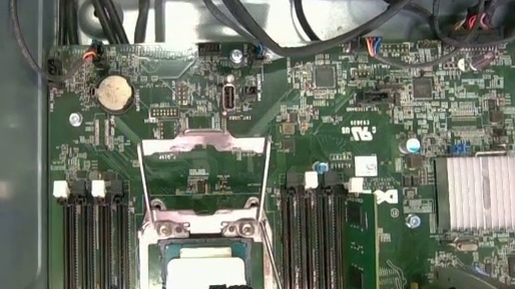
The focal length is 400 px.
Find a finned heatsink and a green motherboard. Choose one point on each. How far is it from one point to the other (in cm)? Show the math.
Finned heatsink: pixel (481, 187), depth ~ 22.3 cm
Green motherboard: pixel (359, 132), depth ~ 23.3 cm
Offset in the image plane ~ 7.3 cm
Depth offset = 23.3 - 22.3 = 1.0 cm
Straight-line distance = sqrt(offset in the image plane**2 + depth offset**2) = sqrt(7.3**2 + 1.0**2) = 7.4 cm
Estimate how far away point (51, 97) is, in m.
0.232
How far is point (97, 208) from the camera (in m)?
0.224
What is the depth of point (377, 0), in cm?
25.0
